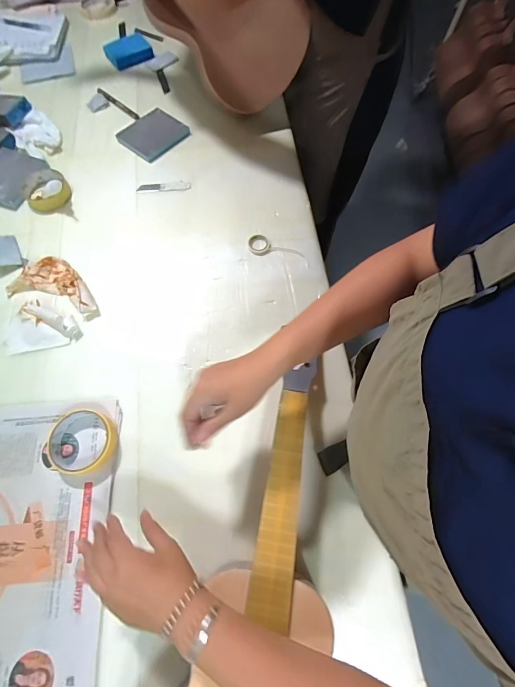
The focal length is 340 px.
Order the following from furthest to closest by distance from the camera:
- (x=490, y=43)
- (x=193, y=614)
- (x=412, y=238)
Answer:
(x=490, y=43) > (x=412, y=238) > (x=193, y=614)

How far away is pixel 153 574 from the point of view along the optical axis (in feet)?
1.058

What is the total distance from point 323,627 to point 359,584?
0.101 meters

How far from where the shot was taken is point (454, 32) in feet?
4.382

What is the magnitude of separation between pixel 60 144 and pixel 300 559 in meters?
0.883

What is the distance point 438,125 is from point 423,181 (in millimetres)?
244

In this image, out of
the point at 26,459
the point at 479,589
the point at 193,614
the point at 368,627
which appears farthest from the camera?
the point at 26,459

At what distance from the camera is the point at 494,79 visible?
1.182 metres

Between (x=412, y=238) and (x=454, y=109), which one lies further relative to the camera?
(x=454, y=109)

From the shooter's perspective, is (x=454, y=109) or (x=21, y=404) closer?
(x=21, y=404)

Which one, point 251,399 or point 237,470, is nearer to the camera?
point 251,399

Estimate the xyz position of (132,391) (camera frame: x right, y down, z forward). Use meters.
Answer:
(-0.190, 0.072, 0.513)

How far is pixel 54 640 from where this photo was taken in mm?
394

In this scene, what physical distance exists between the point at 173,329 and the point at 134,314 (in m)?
0.073

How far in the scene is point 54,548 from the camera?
0.428m

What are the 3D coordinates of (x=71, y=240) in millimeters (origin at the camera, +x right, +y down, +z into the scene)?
(-336, -187, 612)

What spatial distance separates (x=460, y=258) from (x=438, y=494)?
142 mm

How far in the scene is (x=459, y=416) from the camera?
184 mm

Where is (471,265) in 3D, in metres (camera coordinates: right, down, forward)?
(0.130, -0.047, 0.206)

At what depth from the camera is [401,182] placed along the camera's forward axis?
70.87 inches

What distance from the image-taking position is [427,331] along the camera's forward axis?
218mm

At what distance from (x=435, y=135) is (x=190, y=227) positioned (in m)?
1.635

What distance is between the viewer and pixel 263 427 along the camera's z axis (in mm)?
492
